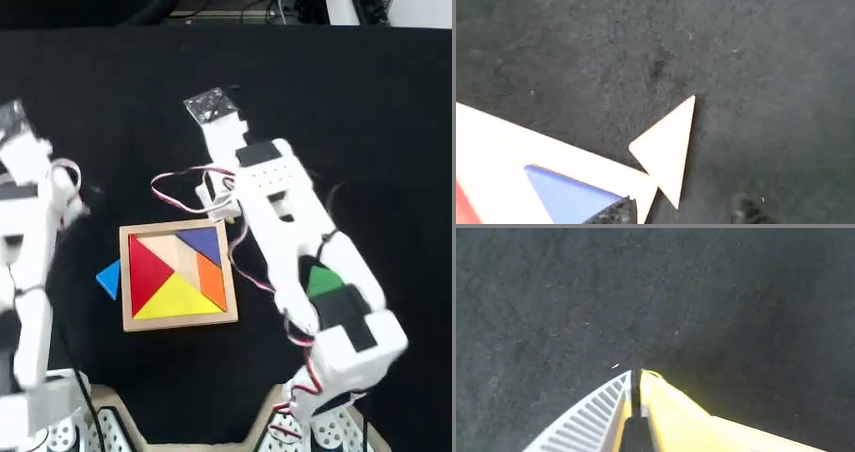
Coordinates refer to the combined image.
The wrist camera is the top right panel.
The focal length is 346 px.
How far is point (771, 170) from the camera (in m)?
0.158
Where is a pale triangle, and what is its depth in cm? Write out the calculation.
Position in the image: (669, 148)
Opposite edges: (629, 143), (687, 152)
Apparent size = sqrt((687 - 629)**2 + (152 - 143)**2) = 59 px
Actual size ~ 2.6 cm
Depth = focal length * actual size / apparent size = 346 * 2.6 / 59 = 15.2 cm
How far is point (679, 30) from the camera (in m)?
0.144
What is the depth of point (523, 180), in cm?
15.7
